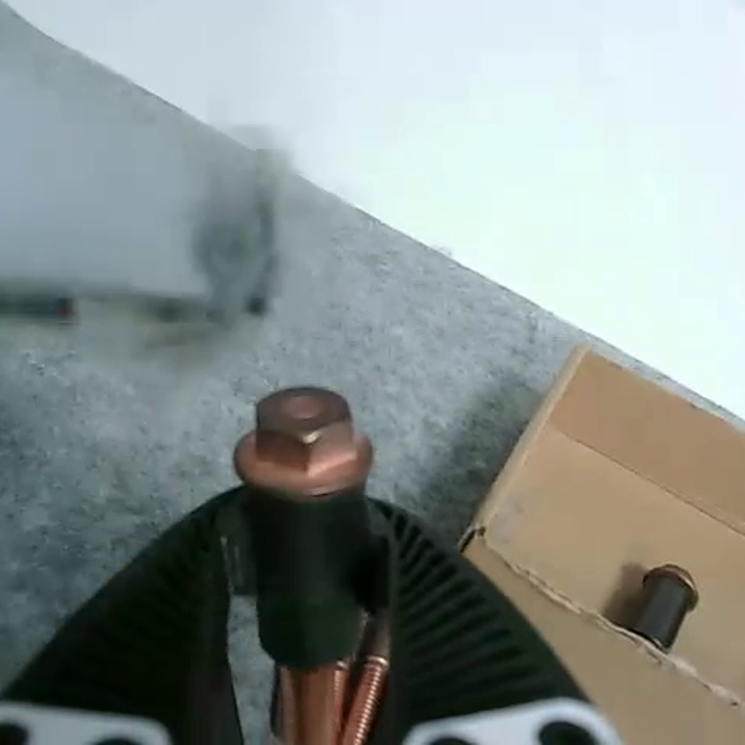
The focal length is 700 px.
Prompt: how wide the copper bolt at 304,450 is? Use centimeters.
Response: Something like 2 cm.

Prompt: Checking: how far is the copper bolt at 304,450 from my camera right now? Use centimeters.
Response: The depth is 10 cm.

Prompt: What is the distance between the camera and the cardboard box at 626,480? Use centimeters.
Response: Maybe 35 cm.

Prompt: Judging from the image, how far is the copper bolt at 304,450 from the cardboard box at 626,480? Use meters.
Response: I get 0.29 m.

